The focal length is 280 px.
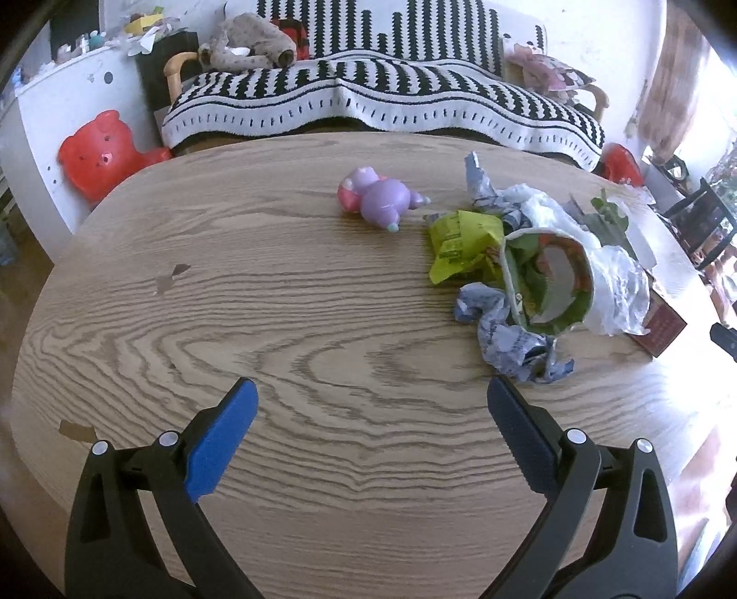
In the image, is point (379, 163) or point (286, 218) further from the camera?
point (379, 163)

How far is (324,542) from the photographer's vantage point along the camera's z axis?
11.3cm

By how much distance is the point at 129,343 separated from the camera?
172mm

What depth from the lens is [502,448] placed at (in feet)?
0.486

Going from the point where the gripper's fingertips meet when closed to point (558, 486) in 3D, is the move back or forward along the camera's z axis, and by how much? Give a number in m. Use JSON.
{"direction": "back", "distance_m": 0.083}

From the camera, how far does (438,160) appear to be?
348 millimetres

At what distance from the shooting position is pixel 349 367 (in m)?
0.178

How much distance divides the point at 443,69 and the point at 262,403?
1.107 m

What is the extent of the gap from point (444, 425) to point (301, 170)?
311 millimetres

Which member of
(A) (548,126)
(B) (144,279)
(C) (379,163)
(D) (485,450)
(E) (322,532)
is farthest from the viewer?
(A) (548,126)

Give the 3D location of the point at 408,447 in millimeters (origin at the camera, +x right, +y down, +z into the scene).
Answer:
(23, 86, 150)

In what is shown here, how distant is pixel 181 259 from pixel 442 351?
0.803ft

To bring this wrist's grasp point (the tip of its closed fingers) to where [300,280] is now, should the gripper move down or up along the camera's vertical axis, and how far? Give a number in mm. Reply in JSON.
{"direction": "up", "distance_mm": 50}

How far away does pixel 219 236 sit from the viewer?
245 mm

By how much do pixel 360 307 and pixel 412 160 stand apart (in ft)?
0.799

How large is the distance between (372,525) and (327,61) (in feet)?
3.452

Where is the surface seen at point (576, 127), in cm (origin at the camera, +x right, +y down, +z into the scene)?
(76.3, -63.7, 69.6)

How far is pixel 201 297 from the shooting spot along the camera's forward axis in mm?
203

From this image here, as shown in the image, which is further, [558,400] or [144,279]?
[144,279]

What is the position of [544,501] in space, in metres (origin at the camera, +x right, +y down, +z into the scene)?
(0.114, 0.132, 0.123)

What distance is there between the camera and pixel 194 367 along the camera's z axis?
169 mm

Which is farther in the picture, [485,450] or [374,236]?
[374,236]

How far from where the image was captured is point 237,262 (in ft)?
0.742

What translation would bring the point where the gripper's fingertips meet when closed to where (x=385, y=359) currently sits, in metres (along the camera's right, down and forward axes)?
(0.010, 0.004, 0.052)

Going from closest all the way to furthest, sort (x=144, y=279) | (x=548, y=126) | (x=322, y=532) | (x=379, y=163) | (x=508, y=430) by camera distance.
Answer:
(x=508, y=430) → (x=322, y=532) → (x=144, y=279) → (x=379, y=163) → (x=548, y=126)

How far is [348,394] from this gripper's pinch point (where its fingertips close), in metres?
0.046

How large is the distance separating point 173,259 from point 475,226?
0.271m
